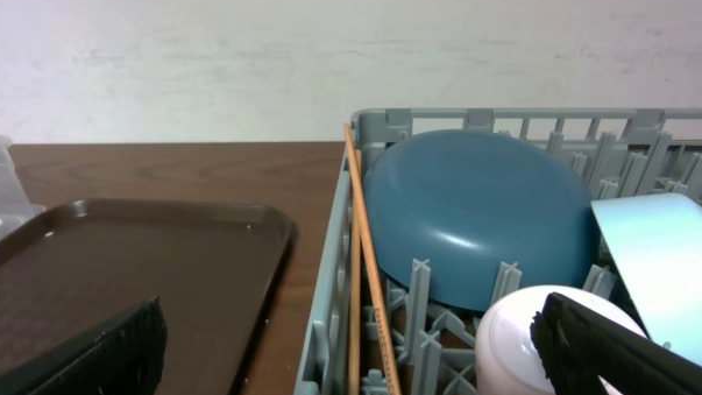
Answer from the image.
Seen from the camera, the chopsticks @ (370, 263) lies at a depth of 25.7 centimetres.
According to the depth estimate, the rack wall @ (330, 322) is 19.5 centimetres from the camera.
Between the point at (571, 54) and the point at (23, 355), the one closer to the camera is the point at (23, 355).
